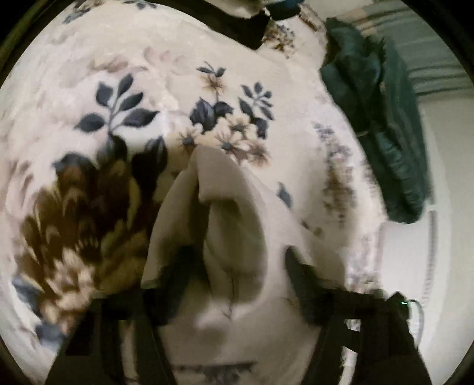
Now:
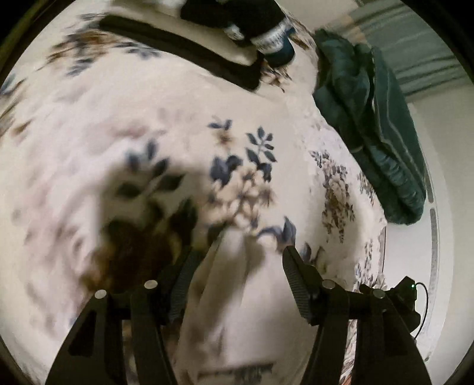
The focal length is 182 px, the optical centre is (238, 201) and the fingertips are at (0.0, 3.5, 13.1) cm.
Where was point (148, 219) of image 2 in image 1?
[106, 155]
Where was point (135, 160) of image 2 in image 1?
[106, 91]
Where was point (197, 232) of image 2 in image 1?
[164, 181]
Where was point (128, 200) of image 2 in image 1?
[89, 132]
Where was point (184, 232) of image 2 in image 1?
[149, 178]
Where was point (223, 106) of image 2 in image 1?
[217, 55]
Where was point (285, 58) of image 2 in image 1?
[286, 10]
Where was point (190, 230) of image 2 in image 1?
[156, 176]
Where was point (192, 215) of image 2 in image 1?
[162, 158]
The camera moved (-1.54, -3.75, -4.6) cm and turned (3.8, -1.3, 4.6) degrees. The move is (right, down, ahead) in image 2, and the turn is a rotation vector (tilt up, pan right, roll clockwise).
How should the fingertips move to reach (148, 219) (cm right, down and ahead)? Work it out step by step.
Match in image 1: (106, 155)
Lens distortion: too large to triangulate
Estimated depth: about 16.4 cm
Right of the camera: about -8.9 cm
Down from the camera: about 1.8 cm
From the fingertips = (right, down, depth) - fingertips = (-8.9, 1.8, 16.4) - (0.0, 3.5, 13.1) = (-8.9, -1.7, 3.3) cm
Would closing now pinch that exact spot? no
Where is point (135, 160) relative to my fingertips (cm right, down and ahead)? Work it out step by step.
Match in image 1: (106, 91)
Lens distortion: too large to triangulate
Estimated depth: about 16.2 cm
Right of the camera: about -10.6 cm
Down from the camera: about -4.2 cm
From the fingertips = (right, down, depth) - fingertips = (-10.6, -4.2, 16.2) - (0.0, 3.5, 13.1) = (-10.6, -7.7, 3.1) cm
Would closing now pinch that exact spot? no
